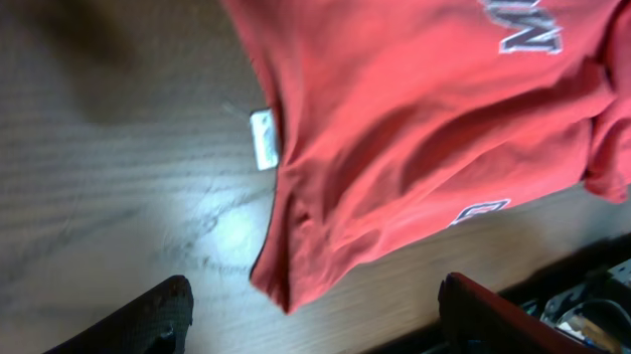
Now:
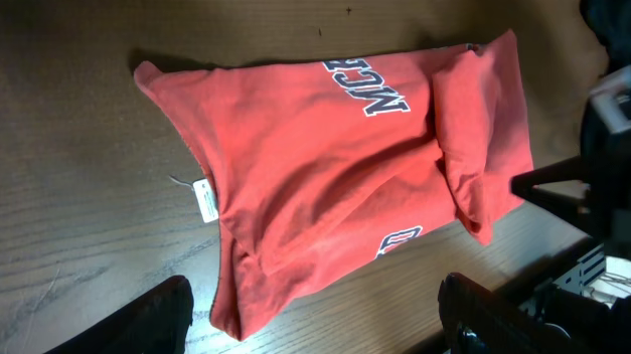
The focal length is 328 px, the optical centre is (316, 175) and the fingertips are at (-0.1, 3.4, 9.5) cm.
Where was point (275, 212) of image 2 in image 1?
[356, 172]
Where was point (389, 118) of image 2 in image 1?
[528, 59]
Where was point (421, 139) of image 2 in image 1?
[557, 93]
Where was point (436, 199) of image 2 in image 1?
[545, 172]
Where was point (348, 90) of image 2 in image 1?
[487, 8]
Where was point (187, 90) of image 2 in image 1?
out of view
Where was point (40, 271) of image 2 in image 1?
[50, 208]
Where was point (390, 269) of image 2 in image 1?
[455, 239]
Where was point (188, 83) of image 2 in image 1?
out of view
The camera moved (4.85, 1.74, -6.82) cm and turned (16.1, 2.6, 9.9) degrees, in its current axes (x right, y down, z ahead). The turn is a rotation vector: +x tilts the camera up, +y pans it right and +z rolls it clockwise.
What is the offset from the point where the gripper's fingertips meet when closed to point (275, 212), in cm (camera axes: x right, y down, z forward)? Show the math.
Match in image 1: (356, 172)
Lens distortion: small
Corrected for the turn = (356, 172) rotated by (-16.1, -2.6, -9.9) degrees = (349, 260)
Parallax in x = 349 − 275 = 74 px
Pixels from centre = 349 − 316 = 33 px
Depth = (focal length × move right − pixels from centre × move ahead) ÷ parallax = (328 × 4.85 − 33 × (-6.82)) ÷ 74 = (1590.8 − (-225.06)) ÷ 74 = 1815.86 ÷ 74 = 24.5 cm
Right of the camera = (x − centre x) × depth ÷ focal length = (275 − 316) × 24.5 ÷ 328 = -3.1 cm
Down from the camera = (y − centre y) × depth ÷ focal length = (212 − 175) × 24.5 ÷ 328 = 2.8 cm
From the fingertips = (right, down, depth) − fingertips = (-3.1, 2.8, 24.5) − (-0.1, 3.4, 9.5) = (-3.0, -0.6, 15.0) cm
Between the fingers? no
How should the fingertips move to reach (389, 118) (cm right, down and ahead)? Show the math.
Match in image 1: (528, 59)
Lens distortion: small
Corrected for the turn = (528, 59) rotated by (-16.1, -2.6, -9.9) degrees = (481, 127)
Parallax in x = 481 − 389 = 92 px
Pixels from centre = 481 − 316 = 165 px
Depth = (focal length × move right − pixels from centre × move ahead) ÷ parallax = (328 × 4.85 − 165 × (-6.82)) ÷ 92 = (1590.8 − (-1125.3)) ÷ 92 = 2716.1 ÷ 92 = 29.5 cm
Right of the camera = (x − centre x) × depth ÷ focal length = (389 − 316) × 29.5 ÷ 328 = 6.6 cm
Down from the camera = (y − centre y) × depth ÷ focal length = (118 − 175) × 29.5 ÷ 328 = -5.1 cm
From the fingertips = (right, down, depth) − fingertips = (6.6, -5.1, 29.5) − (-0.1, 3.4, 9.5) = (6.7, -8.5, 20.0) cm
Between the fingers? no
